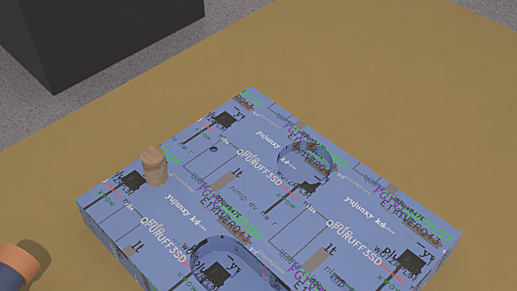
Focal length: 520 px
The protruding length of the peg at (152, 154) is 27 mm.
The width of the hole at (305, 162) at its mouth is 45 mm.
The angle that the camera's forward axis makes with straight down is 42°.
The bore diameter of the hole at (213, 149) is 6 mm.
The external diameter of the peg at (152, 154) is 17 mm.
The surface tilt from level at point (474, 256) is 0°.
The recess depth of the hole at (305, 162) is 11 mm.
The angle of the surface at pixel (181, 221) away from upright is 90°.
